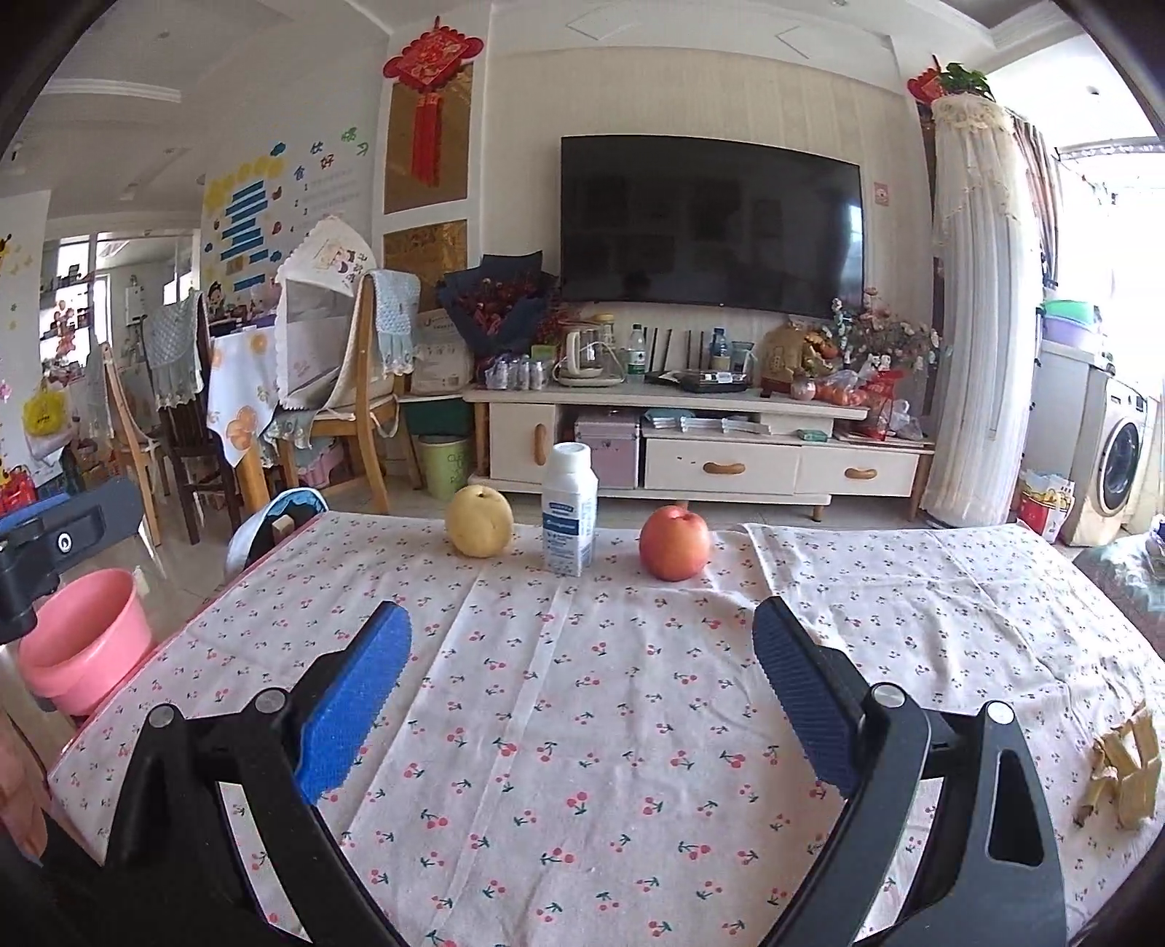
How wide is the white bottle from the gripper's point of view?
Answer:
57 millimeters.
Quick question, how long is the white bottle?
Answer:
142 millimeters.
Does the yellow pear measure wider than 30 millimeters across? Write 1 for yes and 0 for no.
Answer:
1
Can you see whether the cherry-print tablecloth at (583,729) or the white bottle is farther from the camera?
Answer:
The white bottle.
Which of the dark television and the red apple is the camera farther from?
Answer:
The dark television.
